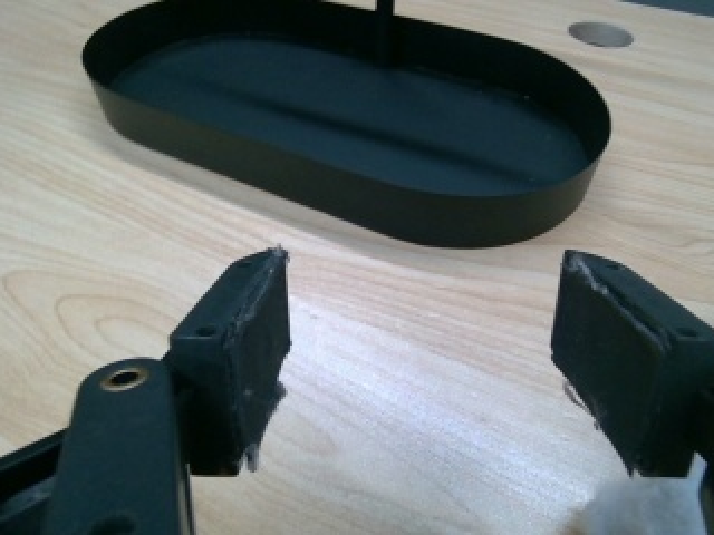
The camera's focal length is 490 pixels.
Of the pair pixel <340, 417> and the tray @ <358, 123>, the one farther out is the tray @ <358, 123>.
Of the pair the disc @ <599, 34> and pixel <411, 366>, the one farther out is the disc @ <599, 34>.
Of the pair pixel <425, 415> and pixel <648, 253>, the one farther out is pixel <648, 253>.
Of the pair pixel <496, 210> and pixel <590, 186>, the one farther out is pixel <590, 186>.
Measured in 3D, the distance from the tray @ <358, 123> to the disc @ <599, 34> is 23.5 centimeters.
